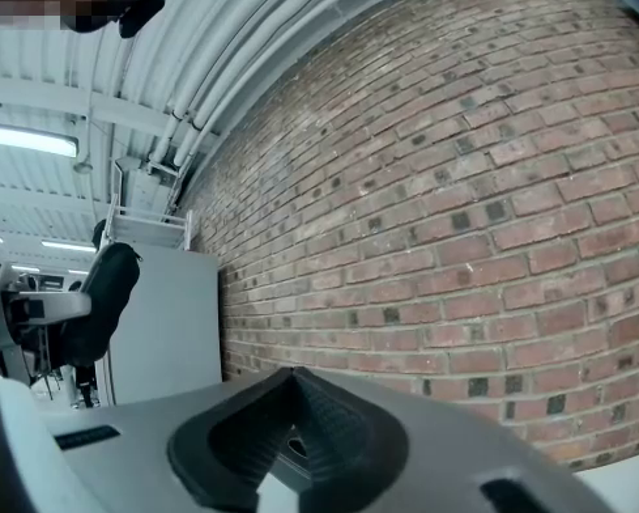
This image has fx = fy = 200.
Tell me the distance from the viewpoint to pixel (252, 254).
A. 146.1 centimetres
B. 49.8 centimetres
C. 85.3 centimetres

C

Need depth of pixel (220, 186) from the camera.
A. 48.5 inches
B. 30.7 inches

A

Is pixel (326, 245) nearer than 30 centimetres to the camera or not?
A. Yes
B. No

B

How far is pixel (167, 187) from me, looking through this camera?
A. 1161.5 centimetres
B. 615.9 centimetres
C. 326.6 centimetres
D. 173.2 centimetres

D

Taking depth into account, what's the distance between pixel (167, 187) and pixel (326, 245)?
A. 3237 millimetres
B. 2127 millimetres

B

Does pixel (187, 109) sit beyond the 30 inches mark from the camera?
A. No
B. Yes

B

